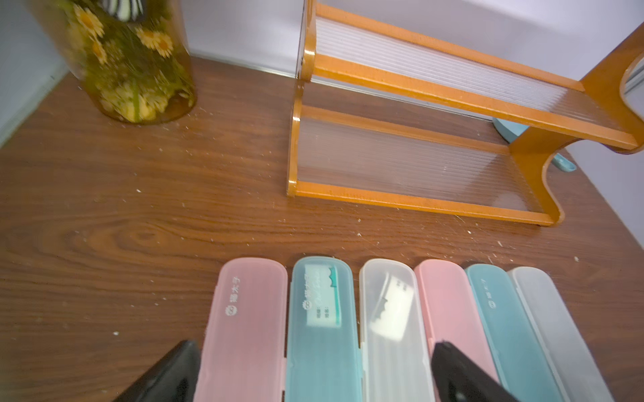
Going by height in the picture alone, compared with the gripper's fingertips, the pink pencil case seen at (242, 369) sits lower.
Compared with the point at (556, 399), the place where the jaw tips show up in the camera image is higher.
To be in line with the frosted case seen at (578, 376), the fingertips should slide 330 mm to the right.
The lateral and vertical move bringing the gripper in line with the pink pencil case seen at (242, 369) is 74 mm to the left and 123 mm down.
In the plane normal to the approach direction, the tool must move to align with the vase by 235 mm to the left and 142 mm up.
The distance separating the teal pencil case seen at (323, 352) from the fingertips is 156 mm.
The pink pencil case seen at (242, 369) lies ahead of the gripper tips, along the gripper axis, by 66 mm.
